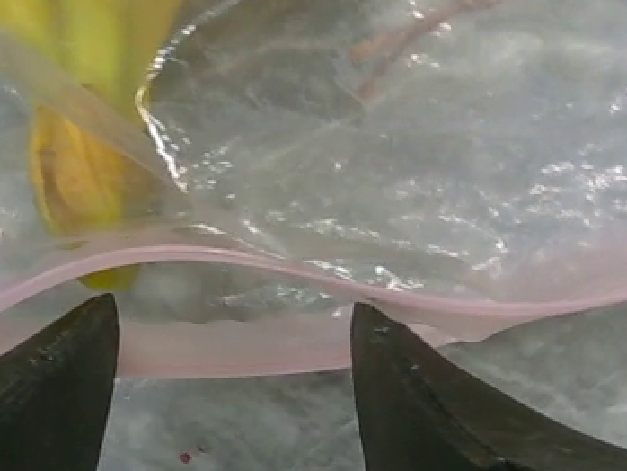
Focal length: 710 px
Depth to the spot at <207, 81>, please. 200 millimeters.
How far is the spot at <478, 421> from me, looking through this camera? 85 millimeters.
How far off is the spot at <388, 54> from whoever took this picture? 206 millimeters.
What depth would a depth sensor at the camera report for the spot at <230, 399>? 200 millimeters.
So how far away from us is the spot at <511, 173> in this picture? 207 millimeters.
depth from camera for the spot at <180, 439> 199 millimeters.
